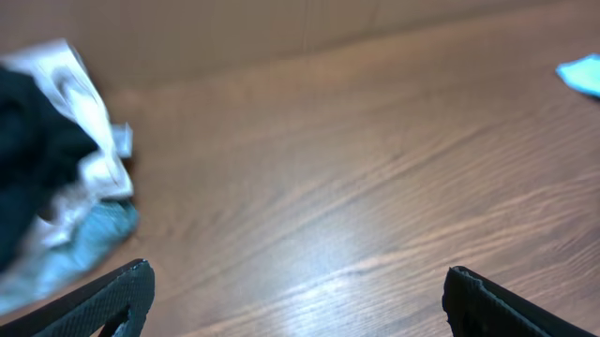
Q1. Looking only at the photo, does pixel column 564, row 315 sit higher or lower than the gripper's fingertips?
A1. Pixel column 564, row 315 is lower in the photo.

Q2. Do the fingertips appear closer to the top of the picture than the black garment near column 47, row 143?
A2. No.

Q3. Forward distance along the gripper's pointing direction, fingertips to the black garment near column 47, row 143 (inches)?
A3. Looking down the gripper's axis, the fingertips are behind the black garment near column 47, row 143 by 7.7 inches.

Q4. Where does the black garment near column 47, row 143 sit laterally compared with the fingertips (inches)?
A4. With respect to the gripper tips, the lateral displacement of the black garment near column 47, row 143 is 9.4 inches left.

